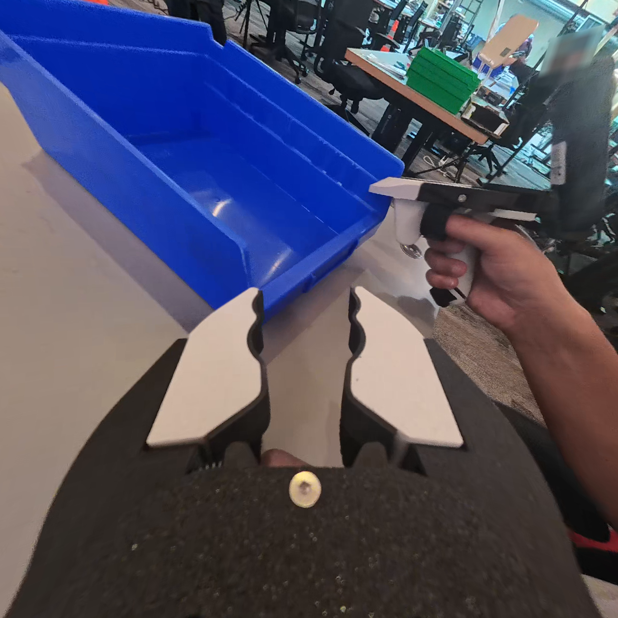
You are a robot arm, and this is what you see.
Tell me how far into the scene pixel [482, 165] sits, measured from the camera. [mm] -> 3465 mm.
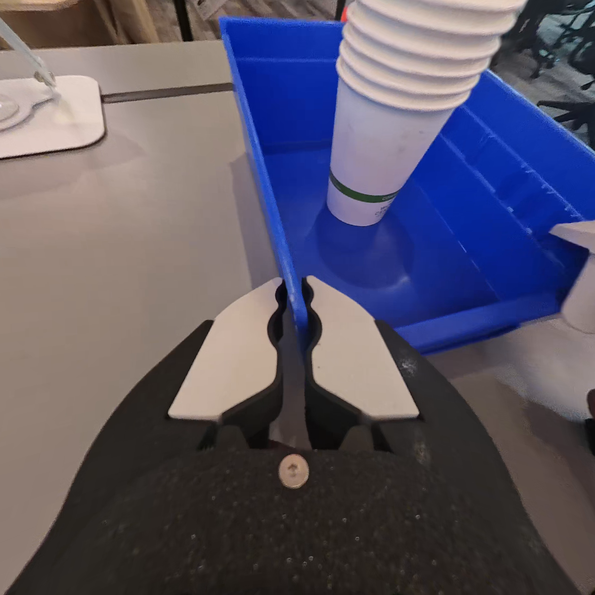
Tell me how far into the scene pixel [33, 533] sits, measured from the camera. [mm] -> 130 mm.
